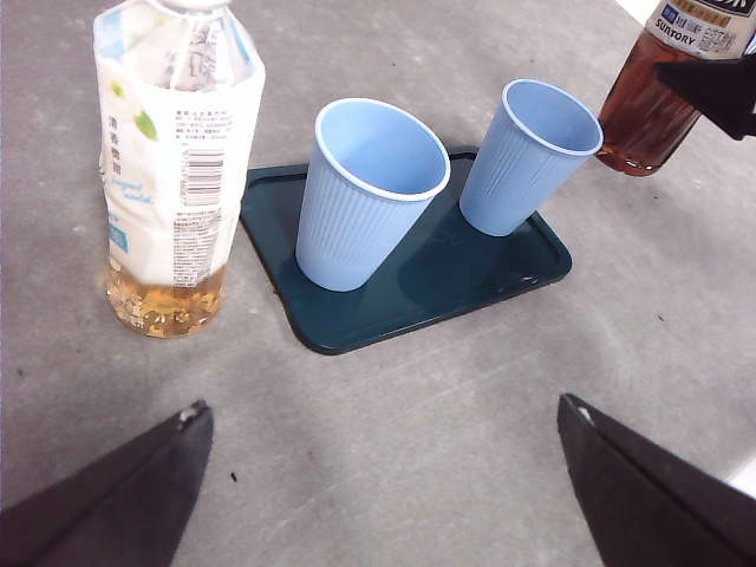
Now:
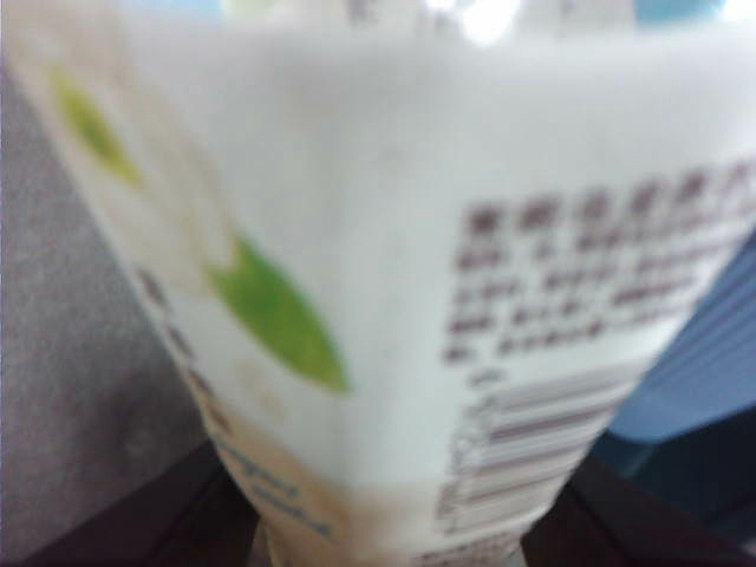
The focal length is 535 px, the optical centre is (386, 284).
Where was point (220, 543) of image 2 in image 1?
on the gripper
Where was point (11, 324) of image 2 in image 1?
out of view
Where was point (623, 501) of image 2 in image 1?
on the gripper
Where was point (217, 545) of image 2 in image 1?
on the gripper
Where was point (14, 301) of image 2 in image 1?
out of view
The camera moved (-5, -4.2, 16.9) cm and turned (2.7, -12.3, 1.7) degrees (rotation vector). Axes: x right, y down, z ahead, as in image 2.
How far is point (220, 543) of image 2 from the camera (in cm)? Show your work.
Match in image 1: it moves with the camera, so can't triangulate
Depth by eye ≈ 9.0 cm
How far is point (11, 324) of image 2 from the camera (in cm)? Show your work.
Match in image 1: out of view, so can't triangulate
Depth by eye ≈ 20.0 cm
